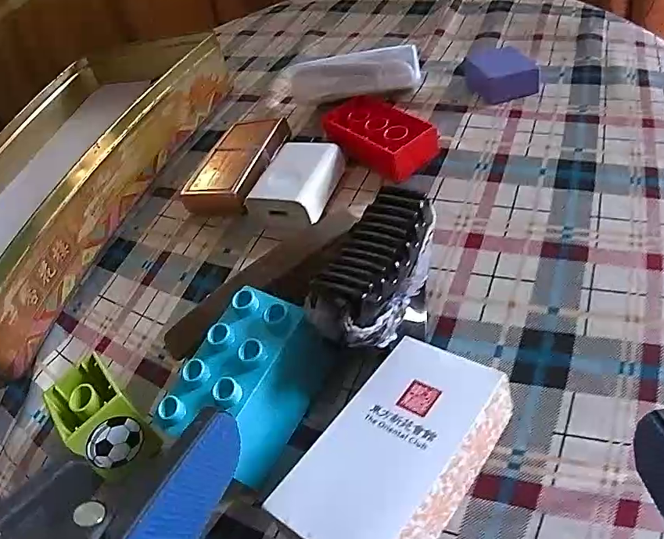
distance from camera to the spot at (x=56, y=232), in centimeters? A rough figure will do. 24 cm
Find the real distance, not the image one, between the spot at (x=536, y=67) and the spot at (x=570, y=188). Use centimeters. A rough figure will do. 10 cm
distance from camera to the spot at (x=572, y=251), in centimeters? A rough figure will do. 19 cm
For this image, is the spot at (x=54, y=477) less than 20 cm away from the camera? yep
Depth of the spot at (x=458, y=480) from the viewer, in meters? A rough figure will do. 0.13 m
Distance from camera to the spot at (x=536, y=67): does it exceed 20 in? nope
